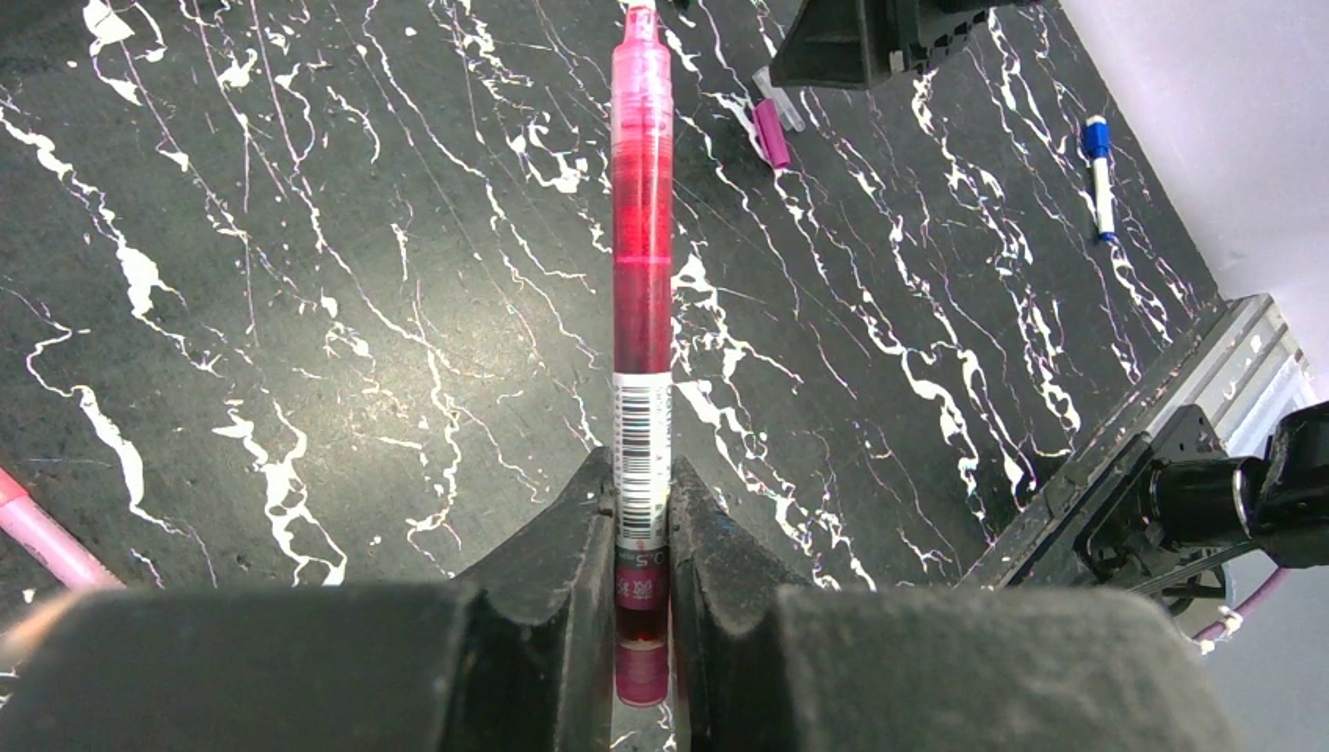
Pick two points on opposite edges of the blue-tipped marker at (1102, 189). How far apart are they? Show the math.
Actual size ≈ 10.6 cm
Edges: (1093, 118), (1109, 241)
Apparent size = sqrt((1109 - 1093)^2 + (241 - 118)^2) = 124 px
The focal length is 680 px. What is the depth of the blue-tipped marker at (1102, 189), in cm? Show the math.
Distance = focal length * actual size / apparent size = 680 * 10.6 / 124 = 58.1 cm
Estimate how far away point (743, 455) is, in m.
0.36
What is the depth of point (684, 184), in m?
0.38
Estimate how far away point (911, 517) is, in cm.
40.2
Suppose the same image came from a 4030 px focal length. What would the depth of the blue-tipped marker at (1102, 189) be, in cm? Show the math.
Distance = focal length * actual size / apparent size = 4030 * 10.6 / 124 = 344.5 cm
